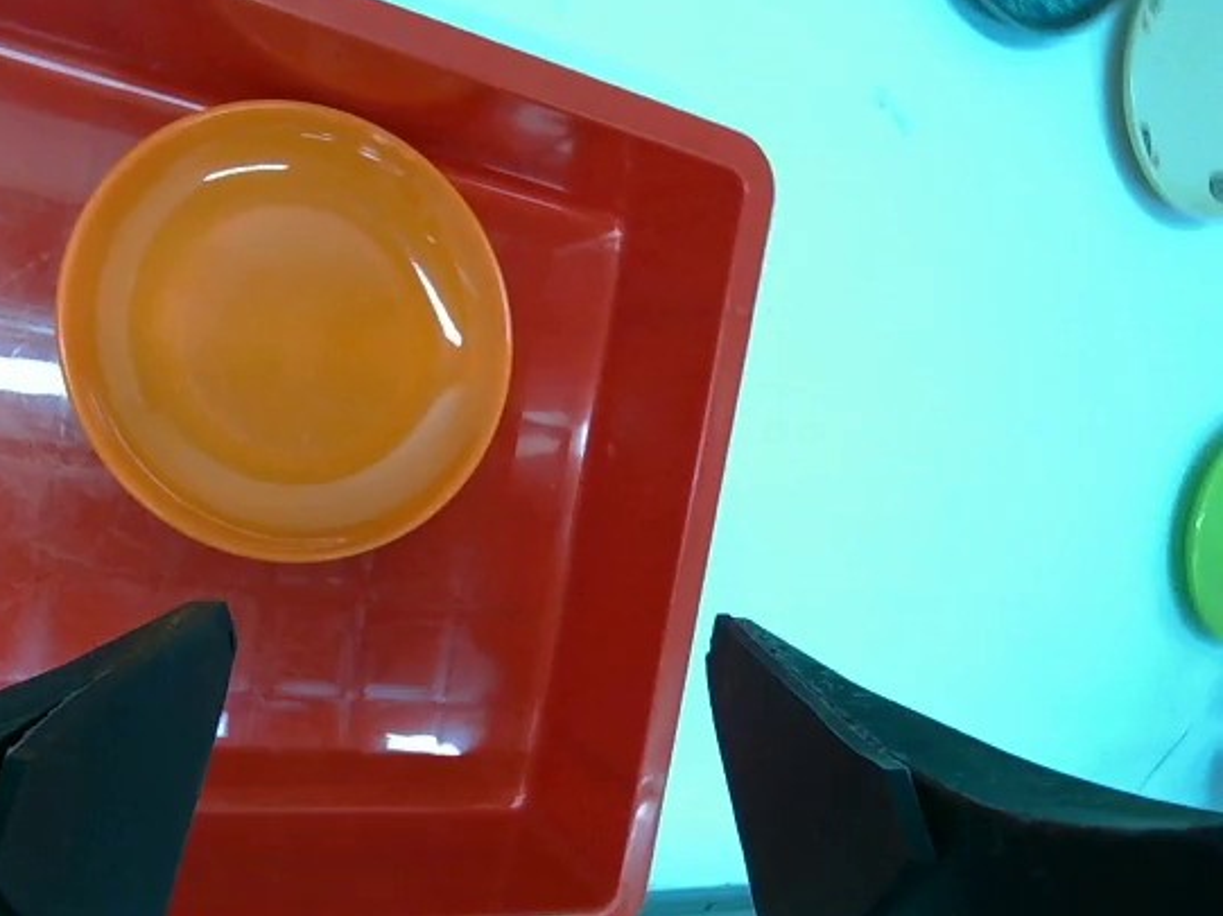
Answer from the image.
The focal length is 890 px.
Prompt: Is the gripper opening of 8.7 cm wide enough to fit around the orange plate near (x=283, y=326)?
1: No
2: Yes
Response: 1

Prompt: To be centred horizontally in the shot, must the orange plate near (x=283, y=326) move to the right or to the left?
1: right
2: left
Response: 1

